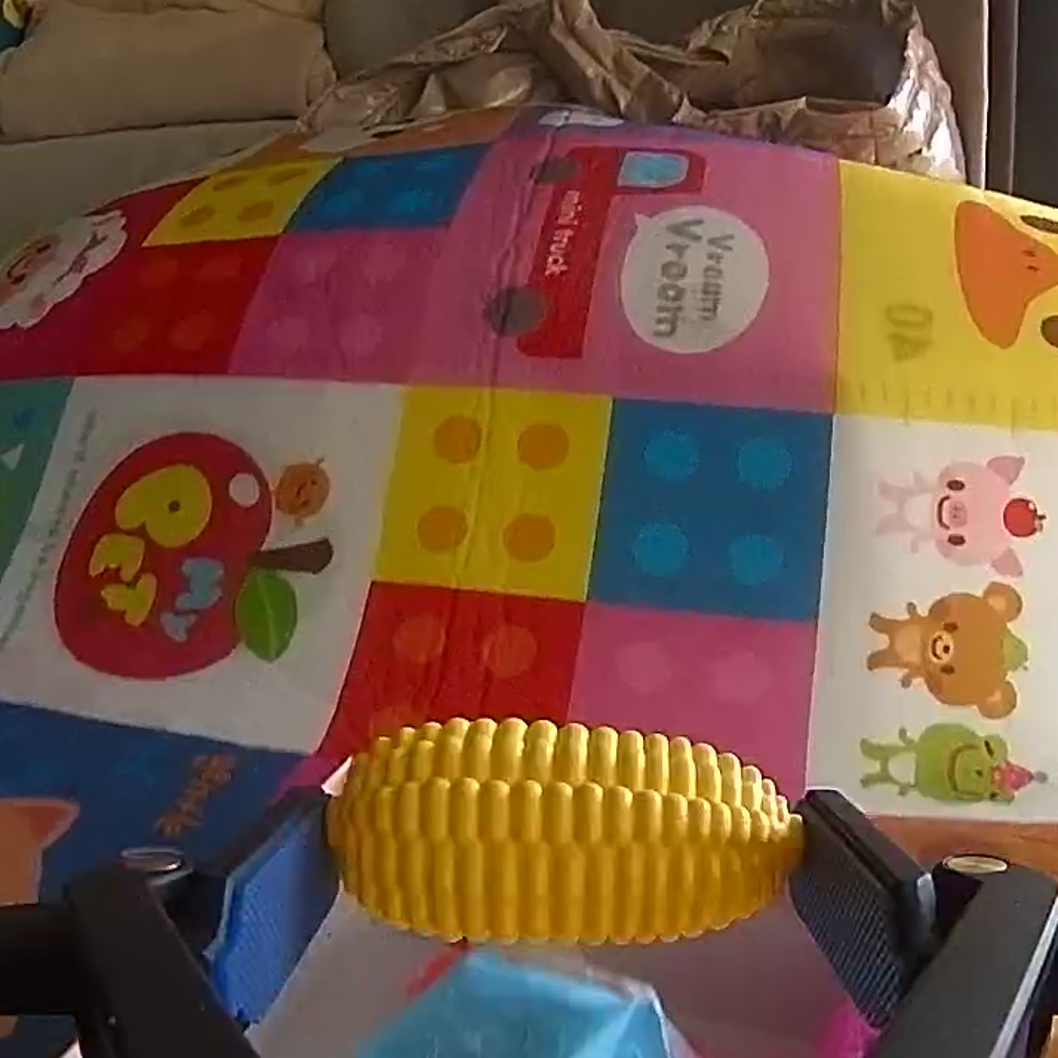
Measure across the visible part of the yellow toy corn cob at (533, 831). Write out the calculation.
Actual span ≈ 5.4 cm
Endpoints: (326, 827), (801, 837)
Apparent span = sqrt((801 - 326)^2 + (837 - 827)^2) = 475 px
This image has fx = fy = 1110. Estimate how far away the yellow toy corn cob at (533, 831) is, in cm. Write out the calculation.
Depth = focal length * actual span / apparent span = 1110 * 5.4 / 475 = 12.6 cm
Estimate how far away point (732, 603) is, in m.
0.473
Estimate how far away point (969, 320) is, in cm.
49.5
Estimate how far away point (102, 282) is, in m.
0.604
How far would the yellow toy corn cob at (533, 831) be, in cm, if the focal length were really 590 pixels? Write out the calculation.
Depth = focal length * actual span / apparent span = 590 * 5.4 / 475 = 6.7 cm
